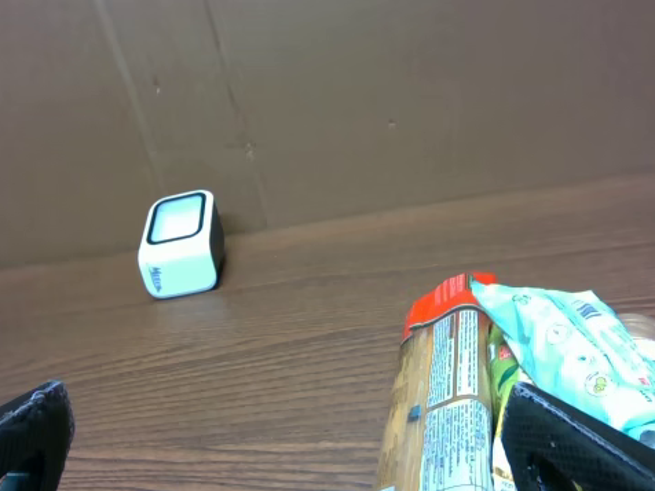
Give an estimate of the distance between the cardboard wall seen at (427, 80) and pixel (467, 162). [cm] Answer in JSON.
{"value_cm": 12.2}

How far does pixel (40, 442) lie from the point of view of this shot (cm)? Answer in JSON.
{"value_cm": 7.9}

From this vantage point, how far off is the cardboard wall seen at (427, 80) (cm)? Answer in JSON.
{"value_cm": 56.9}

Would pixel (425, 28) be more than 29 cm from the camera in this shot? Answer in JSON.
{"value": true}

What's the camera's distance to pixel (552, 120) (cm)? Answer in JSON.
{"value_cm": 58.0}

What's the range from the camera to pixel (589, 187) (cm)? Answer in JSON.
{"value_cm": 57.7}

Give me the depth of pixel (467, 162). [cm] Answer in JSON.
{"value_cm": 61.1}

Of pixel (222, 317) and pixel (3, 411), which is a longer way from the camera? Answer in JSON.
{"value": "pixel (222, 317)"}

